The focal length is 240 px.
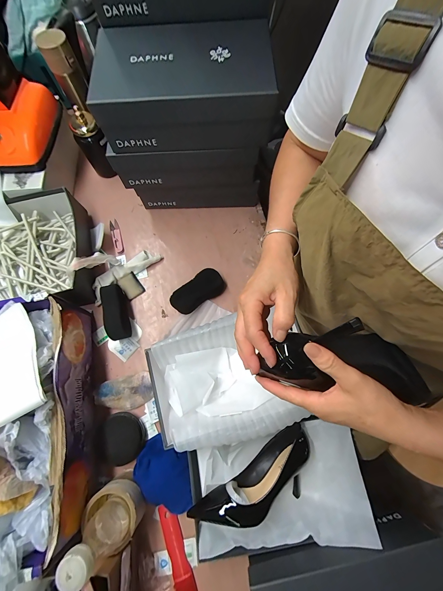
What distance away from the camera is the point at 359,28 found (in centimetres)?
18.8

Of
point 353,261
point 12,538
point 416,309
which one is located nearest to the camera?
point 416,309

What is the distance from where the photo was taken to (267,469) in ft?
1.513

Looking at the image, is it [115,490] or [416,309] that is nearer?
[416,309]

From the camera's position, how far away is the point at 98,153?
0.628 m

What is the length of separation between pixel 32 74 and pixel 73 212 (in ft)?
1.351

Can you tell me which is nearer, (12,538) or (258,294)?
(258,294)

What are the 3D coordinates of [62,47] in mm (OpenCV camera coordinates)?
(-329, -512, 504)

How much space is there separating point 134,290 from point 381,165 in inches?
20.77

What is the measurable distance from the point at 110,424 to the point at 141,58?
25.90 inches

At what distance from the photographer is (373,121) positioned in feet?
0.633

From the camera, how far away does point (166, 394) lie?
0.494 meters

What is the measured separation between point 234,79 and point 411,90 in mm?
319

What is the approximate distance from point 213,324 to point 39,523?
38.0 cm

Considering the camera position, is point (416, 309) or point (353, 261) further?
point (353, 261)

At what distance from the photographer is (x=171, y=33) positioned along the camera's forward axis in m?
0.412

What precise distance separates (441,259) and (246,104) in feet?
1.185

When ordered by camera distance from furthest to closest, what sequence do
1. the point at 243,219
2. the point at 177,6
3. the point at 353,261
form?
1. the point at 243,219
2. the point at 177,6
3. the point at 353,261

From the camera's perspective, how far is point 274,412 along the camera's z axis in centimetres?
44.2

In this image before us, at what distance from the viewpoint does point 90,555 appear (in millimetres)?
314

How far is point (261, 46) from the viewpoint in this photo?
15.62 inches

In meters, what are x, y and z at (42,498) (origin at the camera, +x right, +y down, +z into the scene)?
(-0.260, 0.296, 0.355)

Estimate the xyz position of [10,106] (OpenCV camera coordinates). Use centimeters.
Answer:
(-44.6, -39.8, 51.5)
